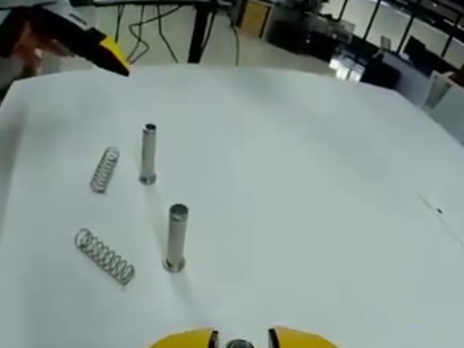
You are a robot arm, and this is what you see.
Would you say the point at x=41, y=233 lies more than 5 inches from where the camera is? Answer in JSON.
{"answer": true}
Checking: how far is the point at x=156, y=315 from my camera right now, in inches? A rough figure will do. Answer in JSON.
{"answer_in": 6}
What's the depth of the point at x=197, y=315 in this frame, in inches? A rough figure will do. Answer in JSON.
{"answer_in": 7}
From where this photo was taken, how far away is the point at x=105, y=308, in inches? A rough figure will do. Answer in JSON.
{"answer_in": 6}
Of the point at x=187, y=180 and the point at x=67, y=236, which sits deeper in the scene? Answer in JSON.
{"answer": "point at x=187, y=180"}
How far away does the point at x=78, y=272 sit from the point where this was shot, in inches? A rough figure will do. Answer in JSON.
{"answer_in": 7}
